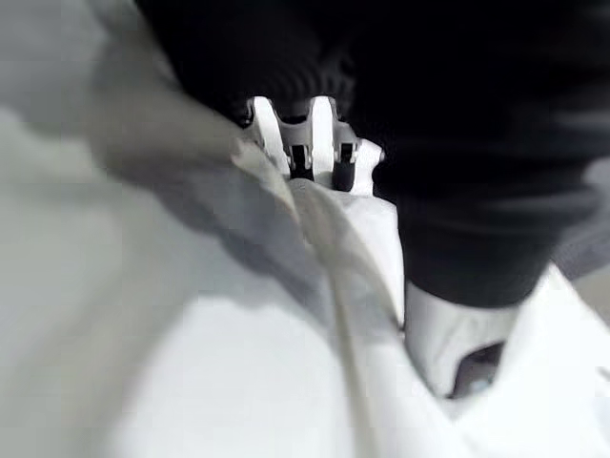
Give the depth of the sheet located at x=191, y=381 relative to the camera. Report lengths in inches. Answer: 1.7 in or so.
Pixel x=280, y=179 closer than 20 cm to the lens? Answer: Yep.
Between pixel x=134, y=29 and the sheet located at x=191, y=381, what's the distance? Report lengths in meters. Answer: That's roughly 0.063 m.
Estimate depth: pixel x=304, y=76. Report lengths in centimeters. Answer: That's 7.1 cm.
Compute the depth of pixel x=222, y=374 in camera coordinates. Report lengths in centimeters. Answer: It's about 5.1 cm away.
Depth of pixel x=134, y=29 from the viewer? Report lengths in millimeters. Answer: Roughly 53 mm from the viewpoint.
